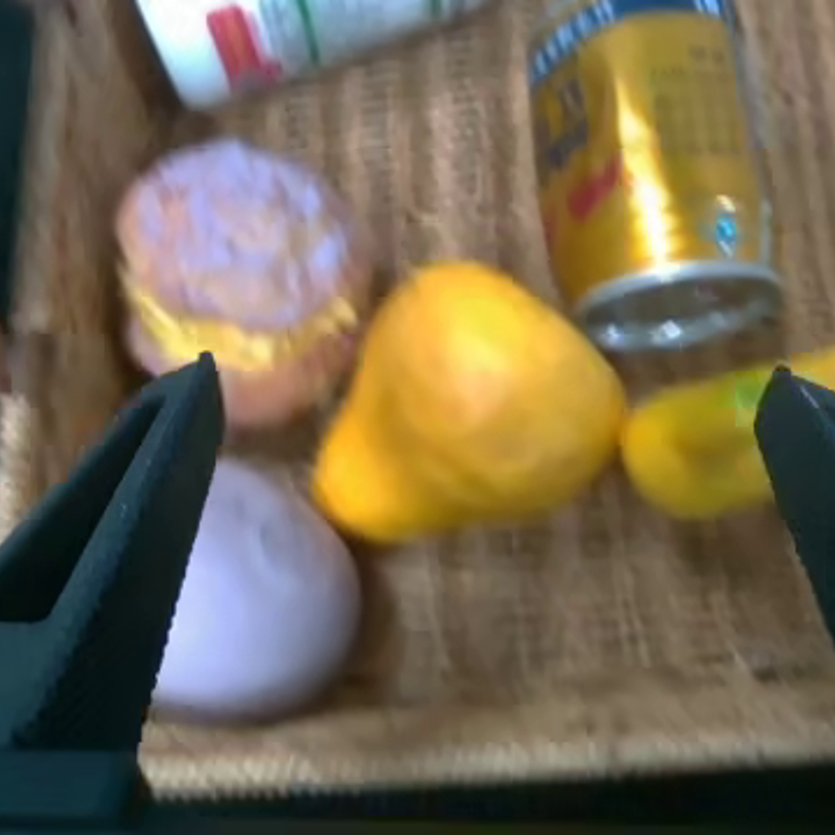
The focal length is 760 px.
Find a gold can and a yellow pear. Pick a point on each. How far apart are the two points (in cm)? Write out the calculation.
Gold can: pixel (657, 223), depth ≈ 19.5 cm
Yellow pear: pixel (472, 437), depth ≈ 17.8 cm
Difference in the image plane ≈ 7.4 cm
Depth difference = 19.5 - 17.8 = 1.7 cm
Straight-line distance = √(difference in the image plane² + depth difference²) = √(7.4² + 1.7²) = 7.6 cm
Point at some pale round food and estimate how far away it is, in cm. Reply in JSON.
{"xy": [265, 622], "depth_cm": 18.1}
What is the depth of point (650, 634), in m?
0.23
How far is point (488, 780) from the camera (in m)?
0.22
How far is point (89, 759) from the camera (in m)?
0.06
